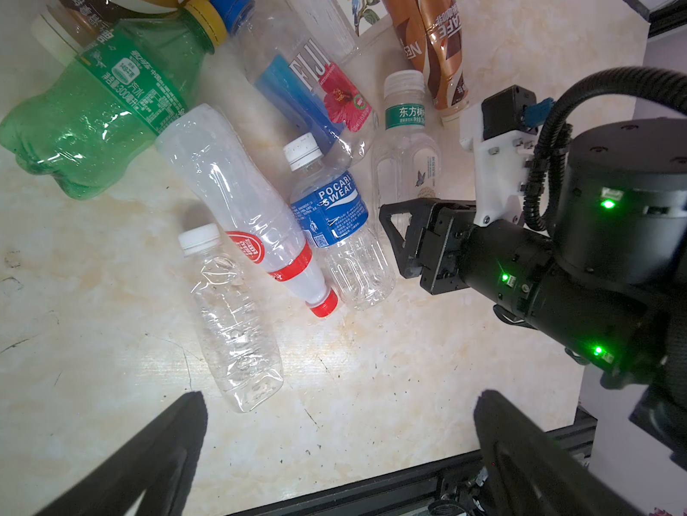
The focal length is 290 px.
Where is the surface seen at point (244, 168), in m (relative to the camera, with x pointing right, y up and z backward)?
(-0.077, 0.065, -0.219)

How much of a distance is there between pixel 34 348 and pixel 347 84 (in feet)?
1.068

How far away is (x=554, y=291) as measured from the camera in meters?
0.175

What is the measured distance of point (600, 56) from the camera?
1.509ft

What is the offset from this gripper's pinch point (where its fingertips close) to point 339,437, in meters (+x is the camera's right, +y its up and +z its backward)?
(-0.003, -0.157, -0.264)

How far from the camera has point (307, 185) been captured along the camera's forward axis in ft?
0.815

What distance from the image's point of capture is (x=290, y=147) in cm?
24.3

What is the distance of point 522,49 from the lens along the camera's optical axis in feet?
1.279

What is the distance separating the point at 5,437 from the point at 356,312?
314 mm

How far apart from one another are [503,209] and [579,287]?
7.4 centimetres

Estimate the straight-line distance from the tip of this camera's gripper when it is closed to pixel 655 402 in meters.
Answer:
0.153

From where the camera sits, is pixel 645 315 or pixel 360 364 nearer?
pixel 645 315

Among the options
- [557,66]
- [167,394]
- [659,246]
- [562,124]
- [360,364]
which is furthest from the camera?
[557,66]

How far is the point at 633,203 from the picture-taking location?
0.120 metres

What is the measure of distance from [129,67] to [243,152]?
0.082 metres

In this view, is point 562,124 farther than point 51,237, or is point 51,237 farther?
point 51,237

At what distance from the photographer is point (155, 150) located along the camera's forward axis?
0.780 ft

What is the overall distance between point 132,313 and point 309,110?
0.225 meters

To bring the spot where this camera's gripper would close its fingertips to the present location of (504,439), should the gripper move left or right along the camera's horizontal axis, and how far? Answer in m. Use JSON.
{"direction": "right", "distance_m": 0.047}

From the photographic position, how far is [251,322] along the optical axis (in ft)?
0.956

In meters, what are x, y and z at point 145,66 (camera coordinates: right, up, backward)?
(-0.128, 0.116, -0.179)

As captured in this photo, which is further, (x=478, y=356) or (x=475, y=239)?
(x=478, y=356)

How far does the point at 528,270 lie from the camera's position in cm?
18.7

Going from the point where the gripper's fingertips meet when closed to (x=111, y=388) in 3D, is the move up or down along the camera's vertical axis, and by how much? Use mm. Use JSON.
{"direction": "down", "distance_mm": 59}

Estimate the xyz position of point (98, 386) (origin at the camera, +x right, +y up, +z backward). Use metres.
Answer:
(-0.212, -0.103, -0.249)

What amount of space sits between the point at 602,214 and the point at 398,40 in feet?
0.932

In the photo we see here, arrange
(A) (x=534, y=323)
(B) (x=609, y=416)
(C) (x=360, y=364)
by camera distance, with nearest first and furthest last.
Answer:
1. (A) (x=534, y=323)
2. (C) (x=360, y=364)
3. (B) (x=609, y=416)
